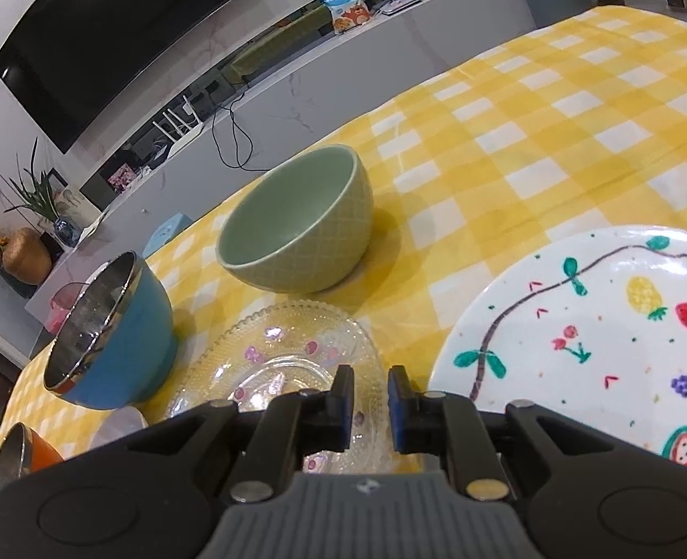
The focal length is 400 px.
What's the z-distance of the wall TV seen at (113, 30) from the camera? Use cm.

124.0 cm

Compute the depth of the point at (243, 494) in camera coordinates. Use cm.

5.5 cm

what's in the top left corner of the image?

a black flat-screen TV

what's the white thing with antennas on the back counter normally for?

providing Wi-Fi

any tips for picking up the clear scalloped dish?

Grip it gently by the rim and keep it level, since it looks breakable.

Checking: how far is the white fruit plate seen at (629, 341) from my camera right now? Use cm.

11.5 cm

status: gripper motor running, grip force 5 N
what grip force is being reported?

The reported grip force is 5 N.

